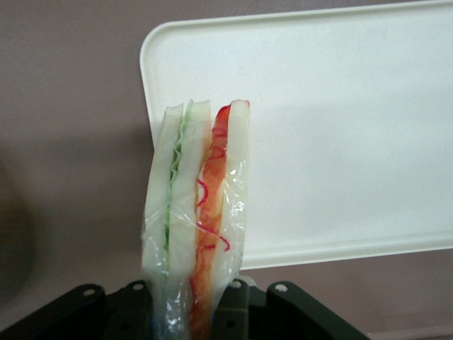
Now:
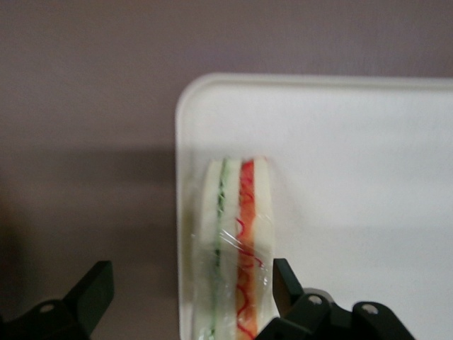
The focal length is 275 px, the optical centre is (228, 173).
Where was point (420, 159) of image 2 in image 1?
[349, 80]
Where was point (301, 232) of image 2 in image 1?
[260, 154]
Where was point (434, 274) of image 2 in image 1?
[369, 176]
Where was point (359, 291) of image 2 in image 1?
[313, 198]
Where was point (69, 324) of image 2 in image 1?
on the gripper
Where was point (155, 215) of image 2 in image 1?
[135, 156]
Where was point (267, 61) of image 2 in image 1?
[211, 6]
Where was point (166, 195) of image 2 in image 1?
[142, 136]
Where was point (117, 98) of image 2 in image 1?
[84, 53]
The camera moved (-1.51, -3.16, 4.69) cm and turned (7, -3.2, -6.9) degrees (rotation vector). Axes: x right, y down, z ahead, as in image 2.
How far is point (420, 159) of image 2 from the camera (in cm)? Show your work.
Match in image 1: (349, 80)
Lens distortion: small
With the camera's turn undone = (349, 80) rotated by (-7, 3.2, 6.9) degrees = (372, 130)
Disparity in x = 372 - 420 = -48 px
Pixels from centre = 372 - 228 = 144 px
Depth = (focal length * move right - pixels from centre * move ahead) / disparity = (275 * (-1.51) - 144 * 4.69) / (-48) = (-415.25 - 675.36) / (-48) = -1090.61 / (-48) = 22.7 cm
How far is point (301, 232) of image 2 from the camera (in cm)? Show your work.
Match in image 1: (260, 154)
Lens distortion: small
With the camera's turn undone = (260, 154) rotated by (-7, 3.2, 6.9) degrees = (276, 192)
Disparity in y = 192 - 232 = -40 px
Pixels from centre = 192 - 173 = 19 px
Depth = (focal length * move down - pixels from centre * move ahead) / disparity = (275 * (-3.16) - 19 * 4.69) / (-40) = (-869 - 89.11) / (-40) = -958.11 / (-40) = 24.0 cm
